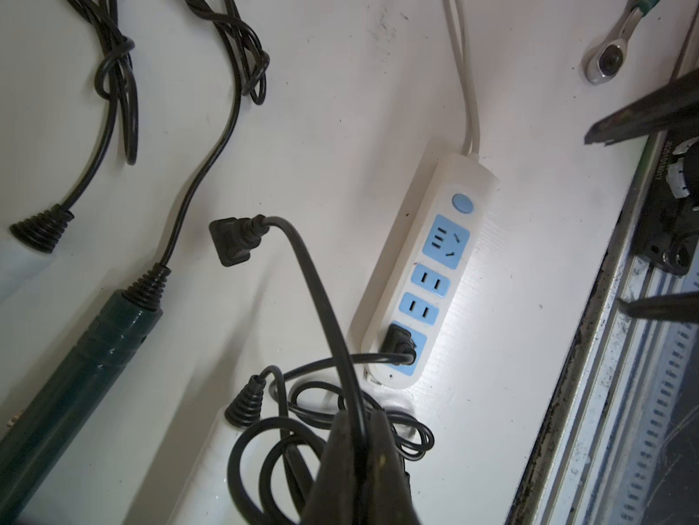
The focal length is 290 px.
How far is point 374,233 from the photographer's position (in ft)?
0.843

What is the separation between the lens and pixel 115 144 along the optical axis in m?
0.225

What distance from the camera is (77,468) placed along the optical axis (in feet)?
0.738

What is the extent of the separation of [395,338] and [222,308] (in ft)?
0.458

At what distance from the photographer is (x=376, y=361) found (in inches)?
9.00

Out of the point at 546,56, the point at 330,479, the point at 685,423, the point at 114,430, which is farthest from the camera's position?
the point at 685,423

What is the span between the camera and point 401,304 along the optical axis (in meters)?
0.233

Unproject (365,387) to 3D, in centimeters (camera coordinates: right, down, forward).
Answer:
(1.4, 10.3, 25.7)

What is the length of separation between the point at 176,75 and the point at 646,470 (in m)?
0.579

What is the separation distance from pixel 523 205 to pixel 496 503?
10.82 inches

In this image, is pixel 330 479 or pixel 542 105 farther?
pixel 542 105

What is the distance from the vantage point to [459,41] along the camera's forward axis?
0.879 ft

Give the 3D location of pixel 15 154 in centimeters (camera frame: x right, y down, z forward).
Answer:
(-23.6, -7.2, 21.6)

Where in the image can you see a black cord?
[327,308]

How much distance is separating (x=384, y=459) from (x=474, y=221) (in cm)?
21.0

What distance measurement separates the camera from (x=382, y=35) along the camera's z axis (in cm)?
25.6

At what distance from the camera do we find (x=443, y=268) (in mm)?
238

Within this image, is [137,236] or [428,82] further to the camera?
[428,82]
